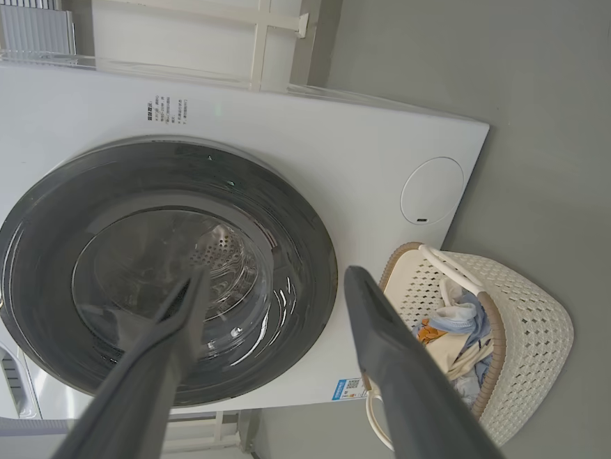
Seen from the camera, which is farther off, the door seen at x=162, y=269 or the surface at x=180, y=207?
door seen at x=162, y=269
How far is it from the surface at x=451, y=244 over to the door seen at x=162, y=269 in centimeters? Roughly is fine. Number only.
46
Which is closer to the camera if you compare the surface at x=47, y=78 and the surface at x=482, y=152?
surface at x=47, y=78
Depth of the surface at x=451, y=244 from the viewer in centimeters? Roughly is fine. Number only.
59
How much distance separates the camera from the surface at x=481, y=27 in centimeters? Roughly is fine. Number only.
54
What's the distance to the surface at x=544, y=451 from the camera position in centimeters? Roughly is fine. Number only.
44
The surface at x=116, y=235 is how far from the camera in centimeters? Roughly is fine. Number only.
44
